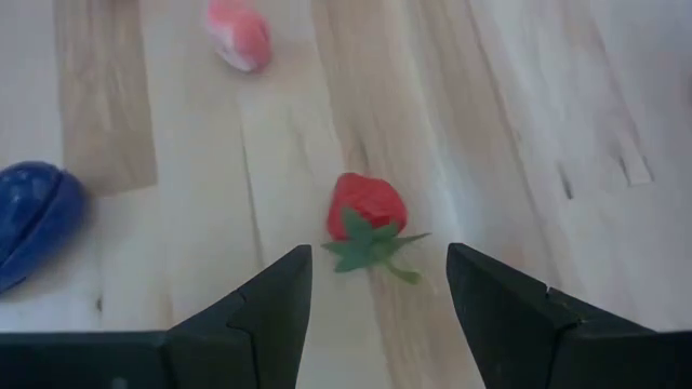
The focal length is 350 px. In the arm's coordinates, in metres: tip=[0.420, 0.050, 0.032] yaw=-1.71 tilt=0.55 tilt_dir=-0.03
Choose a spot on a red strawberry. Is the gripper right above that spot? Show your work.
Red strawberry: pixel (363, 193)
Going straight down, the gripper lands at: (379, 257)
Gap right in the image ≈ -0.006 m
Gap up in the image ≈ 0.023 m
Image right, in the arm's axes = (cos(yaw), sin(yaw)) = (cos(-1.71), sin(-1.71)) = (-0.139, -0.990)
Image up, in the arm's axes = (-sin(yaw), cos(yaw)) = (0.990, -0.139)
Move = gap right * image right + gap up * image up = -0.006 * (-0.139, -0.990) + 0.023 * (0.990, -0.139) = (0.024, 0.003) m
Target = tip + move = (0.420, 0.050) + (0.024, 0.003) = (0.444, 0.053) m
Length of the move = sqrt(0.024^2 + 0.003^2) = 0.024 m
Lined up (within 0.02 m)? 0.024 >= 0.02, so no
